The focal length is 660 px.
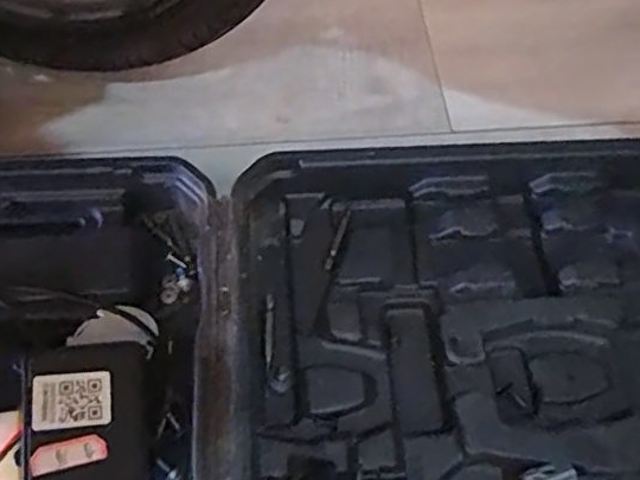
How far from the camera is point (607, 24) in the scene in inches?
21.28

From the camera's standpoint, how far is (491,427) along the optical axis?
35.9 cm

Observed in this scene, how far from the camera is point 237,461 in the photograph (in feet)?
1.063

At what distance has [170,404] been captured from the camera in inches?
14.64

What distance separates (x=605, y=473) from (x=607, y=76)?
0.304m

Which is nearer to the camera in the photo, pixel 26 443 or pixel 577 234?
pixel 26 443

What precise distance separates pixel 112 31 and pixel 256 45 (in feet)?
0.367

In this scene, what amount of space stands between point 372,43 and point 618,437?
0.327 meters

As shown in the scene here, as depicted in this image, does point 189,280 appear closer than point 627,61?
Yes

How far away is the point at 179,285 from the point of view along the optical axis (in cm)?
40.4

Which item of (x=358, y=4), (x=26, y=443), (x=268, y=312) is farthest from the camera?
(x=358, y=4)

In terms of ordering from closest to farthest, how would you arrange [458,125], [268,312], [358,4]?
1. [268,312]
2. [458,125]
3. [358,4]

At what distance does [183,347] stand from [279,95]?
201 mm

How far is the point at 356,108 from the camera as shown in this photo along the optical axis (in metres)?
0.489

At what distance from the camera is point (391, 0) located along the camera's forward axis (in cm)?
53.9

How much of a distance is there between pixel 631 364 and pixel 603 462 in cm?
6.1

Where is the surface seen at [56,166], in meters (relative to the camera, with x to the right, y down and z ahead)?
(-0.162, -0.045, 0.402)

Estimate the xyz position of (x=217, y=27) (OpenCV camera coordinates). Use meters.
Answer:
(-0.066, -0.136, 0.419)

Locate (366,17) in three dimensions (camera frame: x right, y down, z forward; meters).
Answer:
(0.038, -0.181, 0.530)

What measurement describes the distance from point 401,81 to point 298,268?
0.582 ft

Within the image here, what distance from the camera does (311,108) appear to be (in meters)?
0.483

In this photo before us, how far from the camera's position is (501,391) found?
1.262ft

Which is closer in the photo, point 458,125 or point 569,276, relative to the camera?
point 569,276
